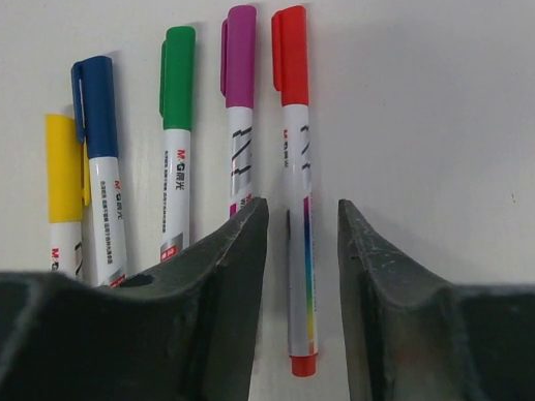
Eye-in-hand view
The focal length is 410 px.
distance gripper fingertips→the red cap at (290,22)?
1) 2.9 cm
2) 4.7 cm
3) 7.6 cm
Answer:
3
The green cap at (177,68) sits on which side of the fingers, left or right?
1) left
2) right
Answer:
1
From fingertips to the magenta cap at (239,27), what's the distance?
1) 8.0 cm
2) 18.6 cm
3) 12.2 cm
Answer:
1
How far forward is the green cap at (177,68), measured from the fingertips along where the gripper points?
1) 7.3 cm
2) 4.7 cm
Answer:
2
